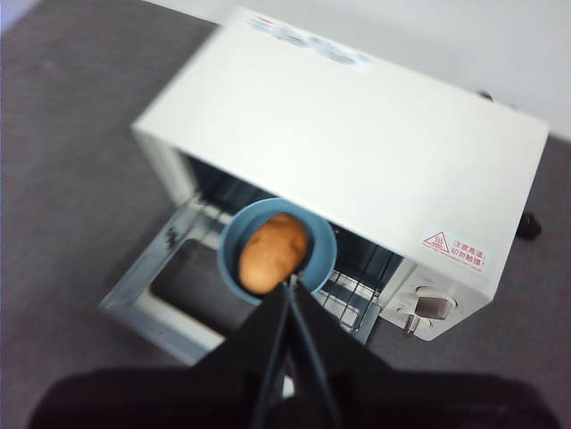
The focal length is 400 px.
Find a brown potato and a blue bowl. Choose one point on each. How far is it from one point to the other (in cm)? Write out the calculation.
Brown potato: pixel (274, 250), depth ≈ 41.0 cm
Blue bowl: pixel (316, 267), depth ≈ 44.3 cm
Difference in the image plane ≈ 5.0 cm
Depth difference = 44.3 − 41.0 = 3.3 cm
Total distance = √(difference in the image plane² + depth difference²) = √(5.0² + 3.3²) = 6.0 cm
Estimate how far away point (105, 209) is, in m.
0.576
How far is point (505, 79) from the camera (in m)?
0.605
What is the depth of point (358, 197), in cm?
35.6
